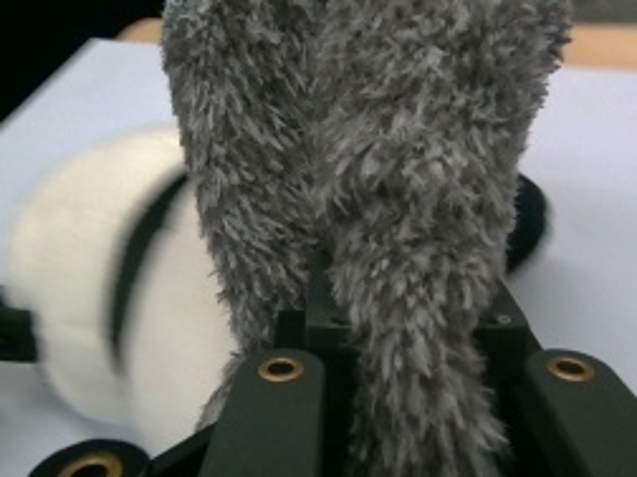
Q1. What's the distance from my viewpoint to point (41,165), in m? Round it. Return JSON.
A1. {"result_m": 0.47}

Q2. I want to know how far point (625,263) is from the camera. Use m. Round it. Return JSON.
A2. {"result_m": 0.24}

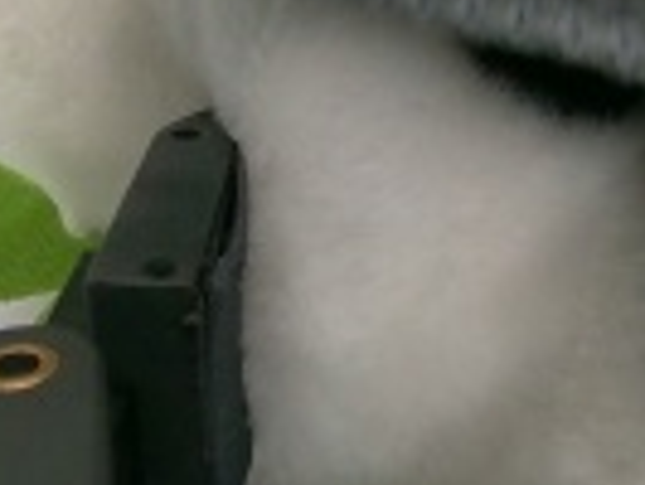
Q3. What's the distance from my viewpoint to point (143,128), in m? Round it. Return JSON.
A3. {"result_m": 0.12}

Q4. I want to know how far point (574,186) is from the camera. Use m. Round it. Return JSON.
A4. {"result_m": 0.09}

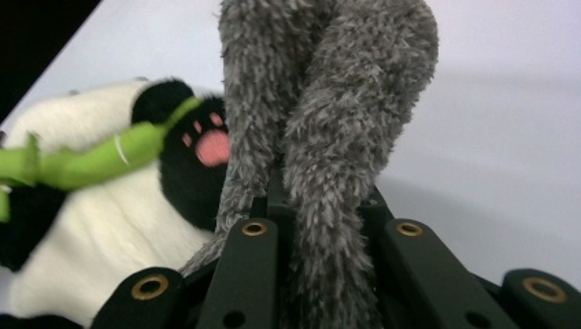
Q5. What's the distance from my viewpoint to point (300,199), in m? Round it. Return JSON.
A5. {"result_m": 0.08}

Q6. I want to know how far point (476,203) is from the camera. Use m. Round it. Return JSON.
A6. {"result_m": 0.17}

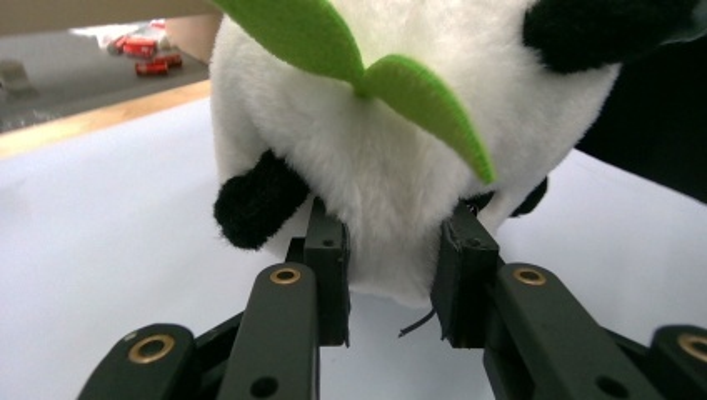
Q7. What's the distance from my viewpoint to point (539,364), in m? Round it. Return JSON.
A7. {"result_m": 0.05}

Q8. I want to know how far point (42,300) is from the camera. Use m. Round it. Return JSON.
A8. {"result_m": 0.20}

